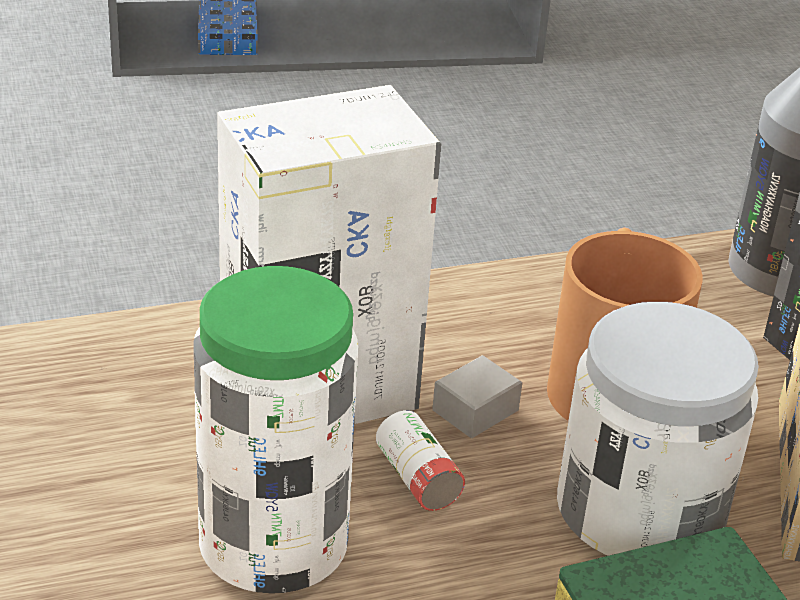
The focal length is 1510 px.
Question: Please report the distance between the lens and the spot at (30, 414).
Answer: Roughly 80.2cm

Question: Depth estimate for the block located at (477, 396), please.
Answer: Roughly 80.1cm

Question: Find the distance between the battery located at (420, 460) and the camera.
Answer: Roughly 75.4cm

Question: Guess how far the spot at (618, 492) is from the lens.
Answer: Roughly 71.0cm

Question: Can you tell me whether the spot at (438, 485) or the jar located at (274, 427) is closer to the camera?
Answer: The jar located at (274, 427)

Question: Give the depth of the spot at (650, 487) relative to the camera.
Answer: Roughly 70.1cm

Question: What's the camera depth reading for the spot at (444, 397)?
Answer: Roughly 80.9cm

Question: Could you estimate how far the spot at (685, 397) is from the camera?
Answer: Roughly 67.8cm

